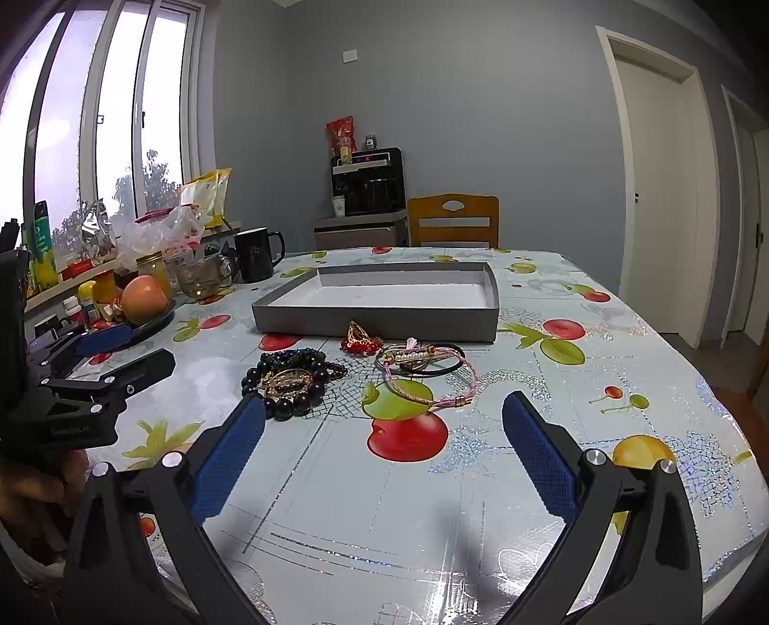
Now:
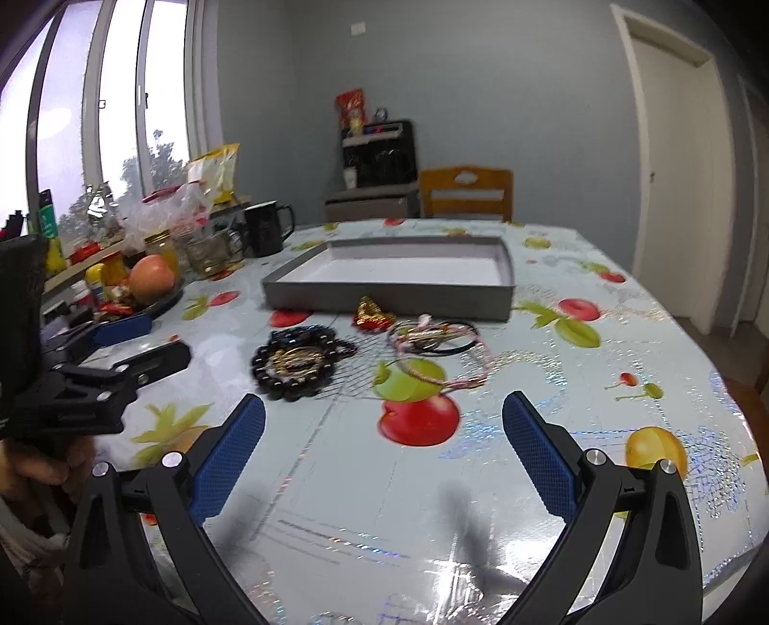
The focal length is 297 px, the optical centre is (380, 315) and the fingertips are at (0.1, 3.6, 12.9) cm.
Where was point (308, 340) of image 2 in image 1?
[298, 362]
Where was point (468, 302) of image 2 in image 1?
[454, 325]
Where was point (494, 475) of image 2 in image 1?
[483, 487]
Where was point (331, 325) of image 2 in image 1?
[320, 348]
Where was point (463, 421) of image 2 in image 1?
[450, 438]
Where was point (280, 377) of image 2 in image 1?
[271, 397]
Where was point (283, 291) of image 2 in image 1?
[273, 315]
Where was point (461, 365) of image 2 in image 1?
[448, 385]
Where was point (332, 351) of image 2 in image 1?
[322, 373]
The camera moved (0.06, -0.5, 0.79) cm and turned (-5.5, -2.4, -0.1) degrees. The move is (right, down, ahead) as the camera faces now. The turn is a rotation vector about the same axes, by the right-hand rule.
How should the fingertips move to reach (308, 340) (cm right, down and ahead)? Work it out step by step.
Match in image 1: (298, 362)
Lens distortion: small
With the camera's turn undone = (298, 362) rotated by (5.5, 2.4, 0.1) degrees = (312, 333)
Parallax in y = 333 - 340 = -7 px, too small to triangulate
Depth ~ 26.0 cm
Right of the camera = (x - centre x) * depth / focal length = (308 - 380) * 26.0 / 297 = -6.3 cm
Down from the camera = (y - centre y) * depth / focal length = (340 - 315) * 26.0 / 297 = 2.2 cm
From the fingertips = (right, down, depth) - fingertips = (-6.3, 2.2, 26.0) - (0.1, 3.6, 12.9) = (-6.4, -1.4, 13.1) cm
Between the fingers? no
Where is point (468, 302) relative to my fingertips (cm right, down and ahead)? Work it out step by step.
Match in image 1: (454, 325)
Lens distortion: small
With the camera's turn undone = (454, 325) rotated by (5.5, 2.4, 0.1) degrees = (467, 297)
Parallax in y = 297 - 302 = -5 px, too small to triangulate
Depth ~ 27.4 cm
Right of the camera ~ 8.4 cm
Down from the camera ~ -1.2 cm
From the fingertips = (right, down, depth) - fingertips = (8.4, -1.2, 27.4) - (0.1, 3.6, 12.9) = (8.3, -4.8, 14.5) cm
Between the fingers? no
